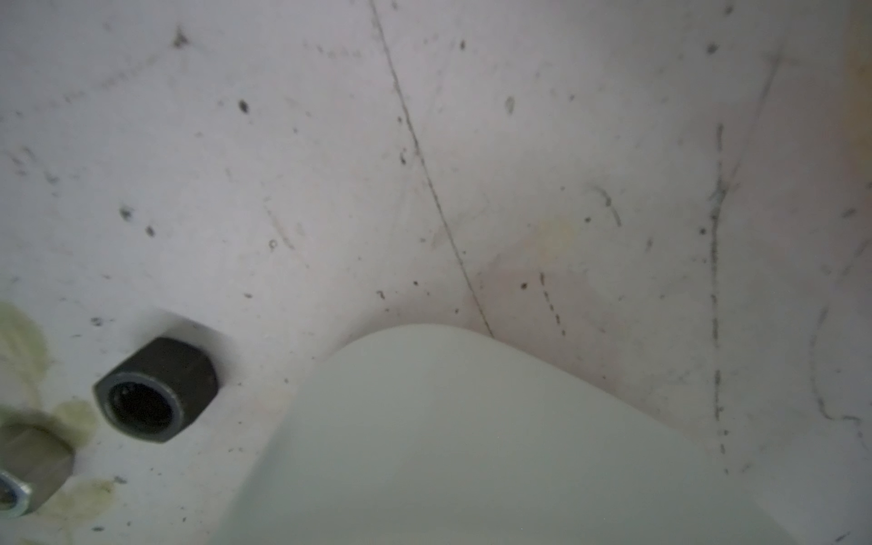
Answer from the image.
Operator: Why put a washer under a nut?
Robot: A washer spreads the nut's load over a wider area and helps protect the surface.
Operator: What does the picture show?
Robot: A close view of a marked white surface with a dark hex nut, a lighter metal nut at the left edge, and a smooth pale rounded shape at the bottom.
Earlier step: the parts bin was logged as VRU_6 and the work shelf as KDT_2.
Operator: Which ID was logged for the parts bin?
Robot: The parts bin was logged as VRU_6.
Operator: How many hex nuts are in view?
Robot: Two, one partly cut off
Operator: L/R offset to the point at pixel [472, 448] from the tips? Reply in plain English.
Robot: Roughly 7 millimeters to the right for the point at pixel [472, 448].
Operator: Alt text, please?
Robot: Two metal hex nuts lie on a scuffed, stained white surface beside a smooth pale rounded shape.
